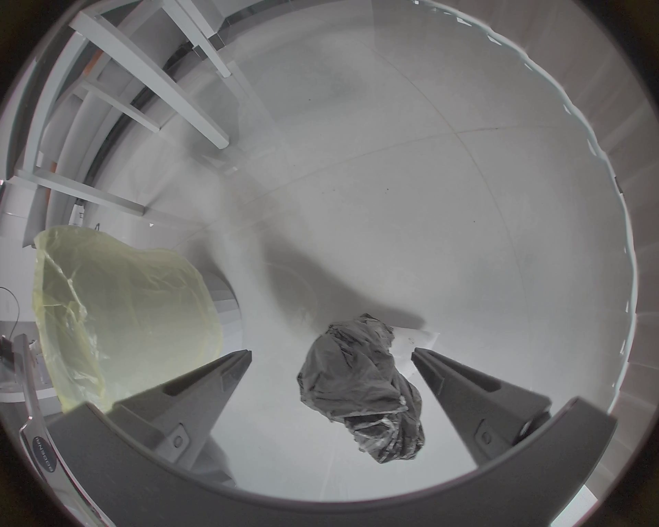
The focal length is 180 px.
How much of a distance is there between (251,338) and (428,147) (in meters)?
0.39

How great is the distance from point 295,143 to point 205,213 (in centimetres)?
18.4

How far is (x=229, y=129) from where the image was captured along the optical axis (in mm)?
249

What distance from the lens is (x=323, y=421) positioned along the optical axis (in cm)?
22.7

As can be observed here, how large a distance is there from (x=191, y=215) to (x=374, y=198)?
0.31 m

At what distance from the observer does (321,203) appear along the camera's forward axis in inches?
8.90

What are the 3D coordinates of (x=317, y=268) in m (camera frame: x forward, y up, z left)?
(0.226, -0.005, 0.016)

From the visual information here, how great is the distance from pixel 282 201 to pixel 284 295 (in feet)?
0.42

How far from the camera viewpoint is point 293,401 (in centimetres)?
23.3

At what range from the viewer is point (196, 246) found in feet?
0.85

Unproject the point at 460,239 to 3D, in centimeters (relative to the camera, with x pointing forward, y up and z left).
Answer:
(20.2, 3.3, -17.5)

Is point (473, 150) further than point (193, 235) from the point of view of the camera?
No

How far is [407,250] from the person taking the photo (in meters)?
0.21

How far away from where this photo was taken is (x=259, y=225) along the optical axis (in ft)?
0.78

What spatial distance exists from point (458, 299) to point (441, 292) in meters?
0.03

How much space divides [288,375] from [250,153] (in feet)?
1.14

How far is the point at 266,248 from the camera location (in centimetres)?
23.6

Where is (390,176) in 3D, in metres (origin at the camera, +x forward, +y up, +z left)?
(0.215, 0.117, -0.080)

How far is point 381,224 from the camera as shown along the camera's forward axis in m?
0.22
